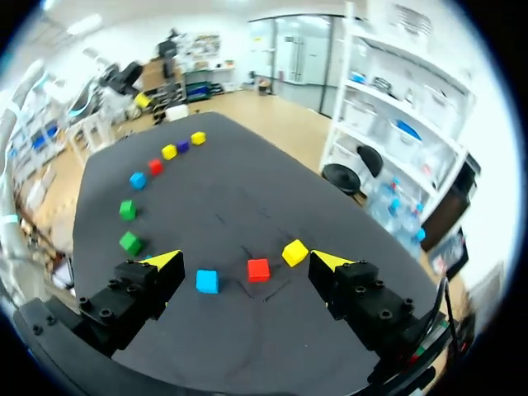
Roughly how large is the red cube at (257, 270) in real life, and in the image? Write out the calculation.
Real size: about 3.2 cm
Edge pixels: (247, 271), (269, 269)
Size in pixels = sqrt((269 - 247)^2 + (271 - 269)^2) = 22 px
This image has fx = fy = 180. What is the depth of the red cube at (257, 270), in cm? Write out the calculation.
Depth = focal length * real size / size in pixels = 180 * 3.2 / 22 = 26.2 cm
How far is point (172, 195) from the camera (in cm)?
38.5
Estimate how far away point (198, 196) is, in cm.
39.0
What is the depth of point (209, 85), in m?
3.746
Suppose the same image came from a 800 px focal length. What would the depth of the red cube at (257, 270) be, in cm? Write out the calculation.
Depth = focal length * real size / size in pixels = 800 * 3.2 / 22 = 116.4 cm
